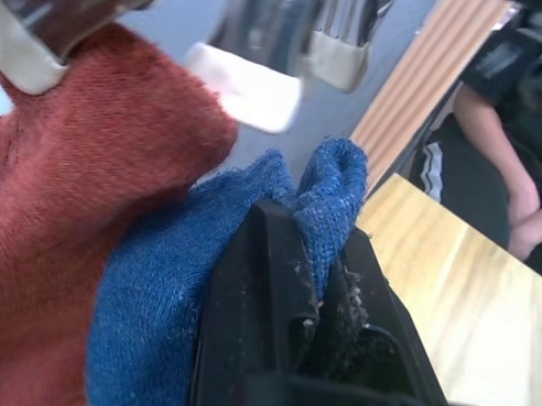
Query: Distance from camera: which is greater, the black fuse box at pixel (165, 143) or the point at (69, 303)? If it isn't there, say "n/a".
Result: n/a
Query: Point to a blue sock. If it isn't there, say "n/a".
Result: (166, 315)
